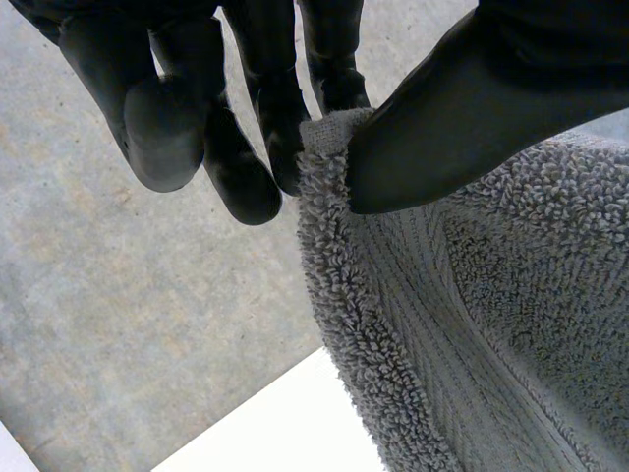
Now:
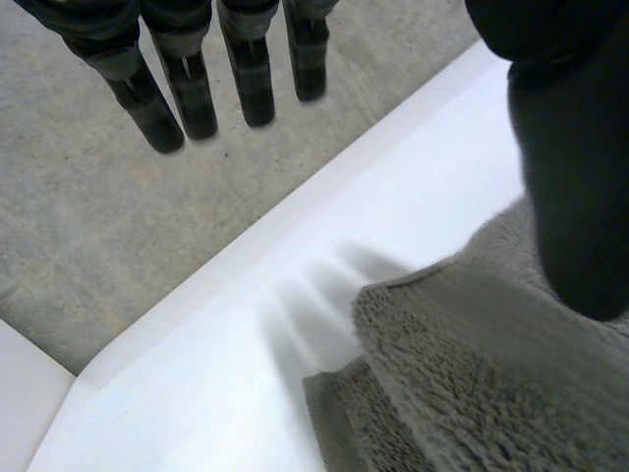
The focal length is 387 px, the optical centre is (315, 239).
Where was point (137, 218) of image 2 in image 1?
[164, 384]
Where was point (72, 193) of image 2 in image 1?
[119, 361]
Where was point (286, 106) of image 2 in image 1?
[293, 302]
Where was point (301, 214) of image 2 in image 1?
[296, 404]
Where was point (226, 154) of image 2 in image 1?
[242, 337]
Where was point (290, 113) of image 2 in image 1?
[295, 307]
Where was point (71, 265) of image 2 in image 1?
[103, 420]
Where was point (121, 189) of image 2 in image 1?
[157, 360]
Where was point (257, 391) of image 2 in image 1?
out of view
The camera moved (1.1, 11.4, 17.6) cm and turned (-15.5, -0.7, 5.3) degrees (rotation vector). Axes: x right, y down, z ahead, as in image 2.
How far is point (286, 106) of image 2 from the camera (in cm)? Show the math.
Same point in image 1: (293, 302)
Lens distortion: small
Without the rotation = (293, 302) rotated by (15.5, 0.7, -5.3) degrees = (299, 198)
Disparity in y = 198 - 106 = 92 px
Pixels from centre = 198 - 239 = -41 px
Depth = (focal length * move down - pixels from centre * move ahead) / disparity = (387 * 11.4 - (-41) * 17.6) / 92 = (4411.8 - (-721.6)) / 92 = 5133.4 / 92 = 55.8 cm
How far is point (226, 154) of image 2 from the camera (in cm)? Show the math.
Same point in image 1: (242, 337)
Lens distortion: small
Without the rotation = (242, 337) rotated by (15.5, 0.7, -5.3) degrees = (253, 236)
Disparity in y = 236 - 154 = 82 px
Pixels from centre = 236 - 239 = -3 px
Depth = (focal length * move down - pixels from centre * move ahead) / disparity = (387 * 11.4 - (-3) * 17.6) / 82 = (4411.8 - (-52.8)) / 82 = 4464.6 / 82 = 54.4 cm
